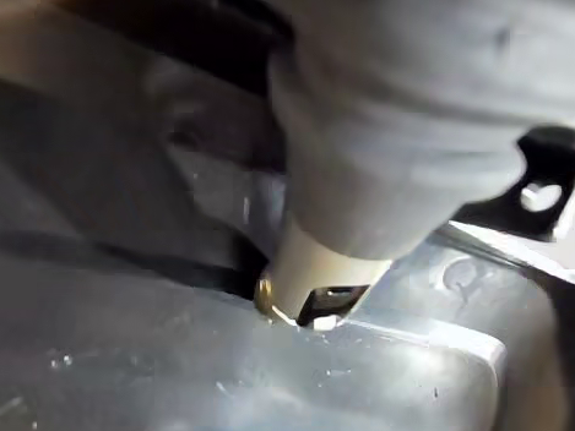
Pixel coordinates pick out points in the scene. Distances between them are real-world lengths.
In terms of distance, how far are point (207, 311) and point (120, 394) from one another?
34 millimetres

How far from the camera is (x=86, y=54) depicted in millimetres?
98

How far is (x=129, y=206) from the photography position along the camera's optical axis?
0.103m

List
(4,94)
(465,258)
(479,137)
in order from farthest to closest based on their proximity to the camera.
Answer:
(465,258), (4,94), (479,137)

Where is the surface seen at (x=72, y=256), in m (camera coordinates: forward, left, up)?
(0.100, 0.058, -0.011)

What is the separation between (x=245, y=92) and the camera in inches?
4.28

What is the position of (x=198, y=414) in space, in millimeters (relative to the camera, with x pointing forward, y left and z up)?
(118, 29, -64)

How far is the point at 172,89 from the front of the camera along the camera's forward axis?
105mm

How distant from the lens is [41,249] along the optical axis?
3.84 inches

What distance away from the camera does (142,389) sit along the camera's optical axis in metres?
0.109

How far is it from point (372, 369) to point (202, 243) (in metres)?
0.073

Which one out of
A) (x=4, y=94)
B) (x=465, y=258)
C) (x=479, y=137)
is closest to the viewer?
(x=479, y=137)

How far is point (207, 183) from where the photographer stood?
0.112 metres

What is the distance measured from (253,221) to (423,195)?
0.063 m

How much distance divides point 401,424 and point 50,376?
11.8 centimetres

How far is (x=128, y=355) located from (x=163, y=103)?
0.073 meters

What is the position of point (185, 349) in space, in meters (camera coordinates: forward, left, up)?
(0.111, 0.031, -0.041)

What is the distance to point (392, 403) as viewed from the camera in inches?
5.21

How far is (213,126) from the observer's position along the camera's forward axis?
110 millimetres

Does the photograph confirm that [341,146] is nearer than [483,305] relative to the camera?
Yes

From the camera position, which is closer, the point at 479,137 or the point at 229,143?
the point at 479,137

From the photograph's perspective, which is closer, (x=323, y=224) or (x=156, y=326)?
(x=323, y=224)
